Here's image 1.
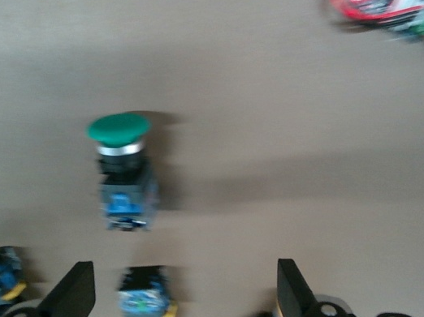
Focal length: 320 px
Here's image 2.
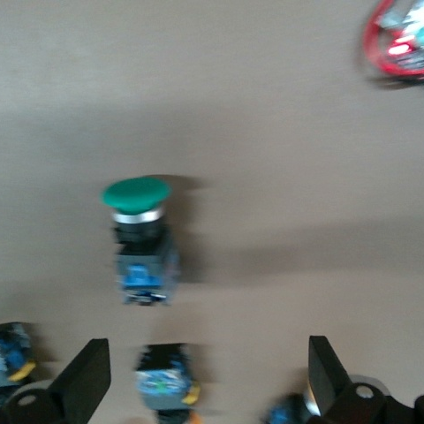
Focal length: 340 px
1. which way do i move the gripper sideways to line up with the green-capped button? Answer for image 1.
Left.
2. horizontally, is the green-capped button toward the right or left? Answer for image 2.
Left.
